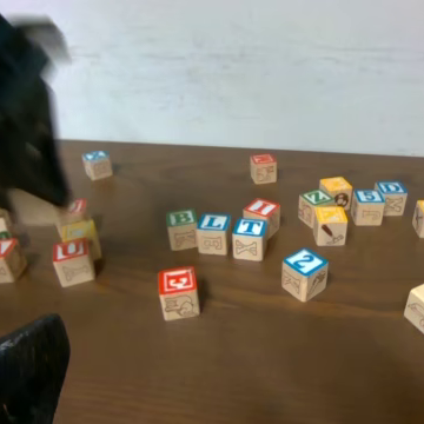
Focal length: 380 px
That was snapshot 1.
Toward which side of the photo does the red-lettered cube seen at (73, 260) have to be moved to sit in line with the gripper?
right

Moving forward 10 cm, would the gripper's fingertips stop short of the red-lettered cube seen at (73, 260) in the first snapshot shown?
yep

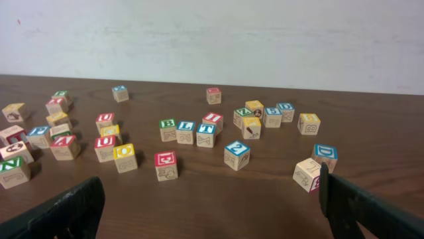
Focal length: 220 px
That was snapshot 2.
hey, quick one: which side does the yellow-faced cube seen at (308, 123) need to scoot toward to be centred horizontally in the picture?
left

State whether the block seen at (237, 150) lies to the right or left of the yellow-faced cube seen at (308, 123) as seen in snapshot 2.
left

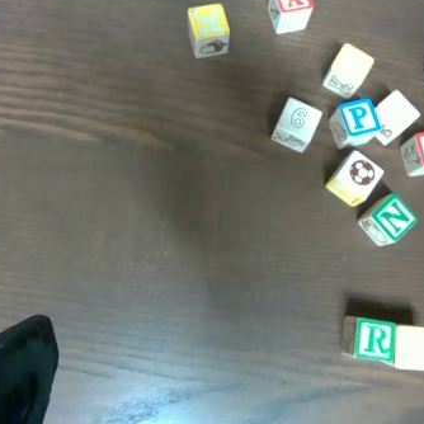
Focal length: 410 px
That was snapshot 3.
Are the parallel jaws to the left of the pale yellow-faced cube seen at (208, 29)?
nope

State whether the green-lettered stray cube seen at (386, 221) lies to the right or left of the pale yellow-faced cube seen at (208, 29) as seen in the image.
right

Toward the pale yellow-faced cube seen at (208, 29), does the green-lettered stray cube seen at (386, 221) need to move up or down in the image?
up

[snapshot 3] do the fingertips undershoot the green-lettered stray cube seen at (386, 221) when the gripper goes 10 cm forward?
yep

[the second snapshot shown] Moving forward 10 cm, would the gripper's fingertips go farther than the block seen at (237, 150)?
nope

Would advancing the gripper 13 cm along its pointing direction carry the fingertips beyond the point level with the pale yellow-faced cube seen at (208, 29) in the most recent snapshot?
nope

